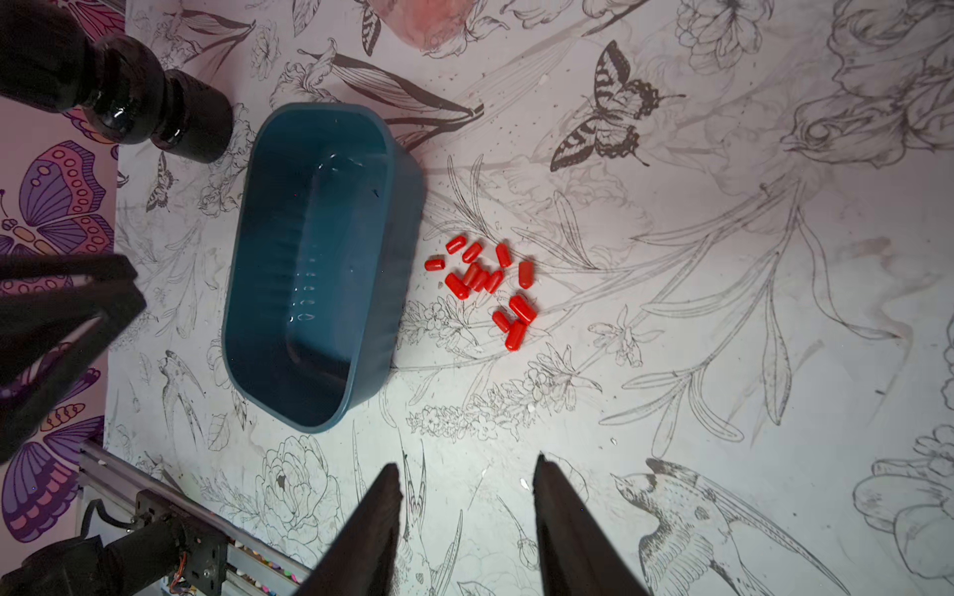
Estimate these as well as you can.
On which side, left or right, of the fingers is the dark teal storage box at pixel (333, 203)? left
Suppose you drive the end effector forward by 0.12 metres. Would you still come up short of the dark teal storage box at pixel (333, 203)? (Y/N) Y
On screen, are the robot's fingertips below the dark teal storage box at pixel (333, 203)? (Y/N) Y
